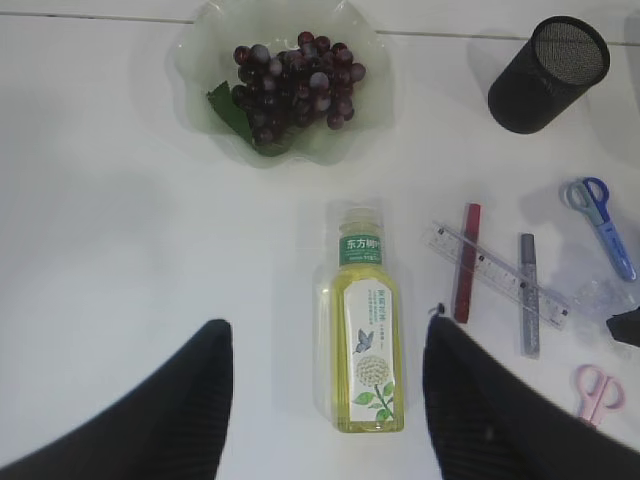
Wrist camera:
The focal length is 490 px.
Operator: Could you work out how far sideways the hand has to go to line up with the bottle near (369, 341)? Tell me briefly.
Robot: Around 1.5 in right.
Operator: Would a 19 in advance of the TCP along its approach vector fall short of the bottle near (369, 341)? Return a boolean.
Robot: False
